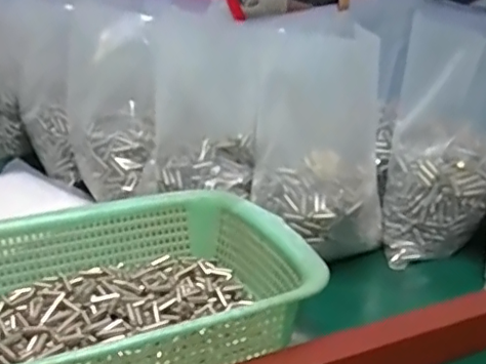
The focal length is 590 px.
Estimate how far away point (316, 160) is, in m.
0.500
